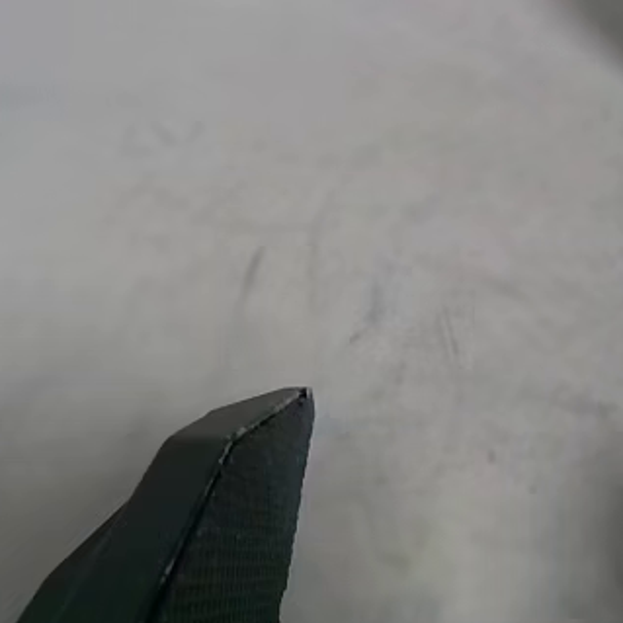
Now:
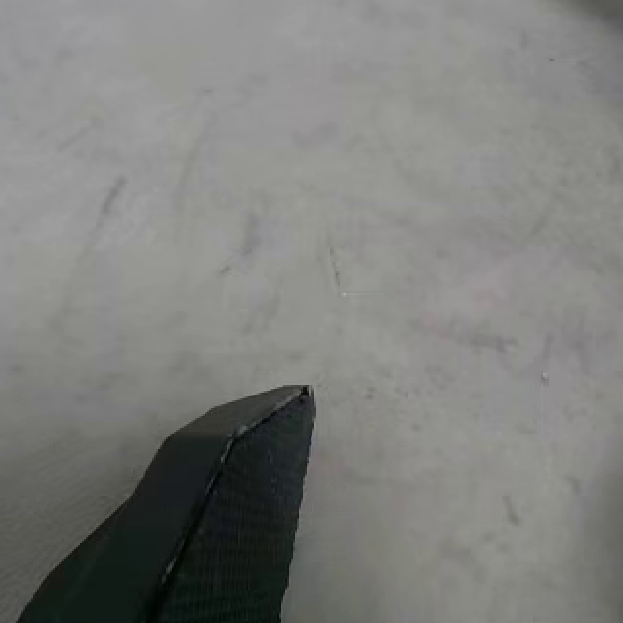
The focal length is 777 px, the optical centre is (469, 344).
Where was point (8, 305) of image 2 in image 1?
[172, 368]
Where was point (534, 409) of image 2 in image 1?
out of view
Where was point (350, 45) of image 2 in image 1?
[451, 118]
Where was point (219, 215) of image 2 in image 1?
[347, 284]
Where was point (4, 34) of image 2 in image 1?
[147, 107]
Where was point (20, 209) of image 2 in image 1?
[174, 277]
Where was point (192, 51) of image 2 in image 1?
[311, 124]
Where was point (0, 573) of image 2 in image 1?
hidden
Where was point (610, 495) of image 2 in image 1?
out of view
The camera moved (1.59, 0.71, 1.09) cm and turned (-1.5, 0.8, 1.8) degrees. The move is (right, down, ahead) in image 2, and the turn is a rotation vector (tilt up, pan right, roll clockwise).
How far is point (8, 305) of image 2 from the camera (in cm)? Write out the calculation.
Match in image 1: (172, 368)
Lens distortion: small
Without the rotation = (172, 368) rotated by (1.5, -0.8, -1.8) degrees = (160, 357)
Shift in x = 160 − 8 = 152 px
Pixels from centre = 160 − 469 = -309 px
Depth = (focal length × move right − pixels from centre × move ahead) ÷ shift = (777 × 1.59 − (-309) × 1.09) ÷ 152 = (1235.43 − (-336.81)) ÷ 152 = 1572.24 ÷ 152 = 10.3 cm
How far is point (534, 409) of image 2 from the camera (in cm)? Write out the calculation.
Match in image 1: out of view, so can't triangulate
Estimated depth ≈ 11.5 cm
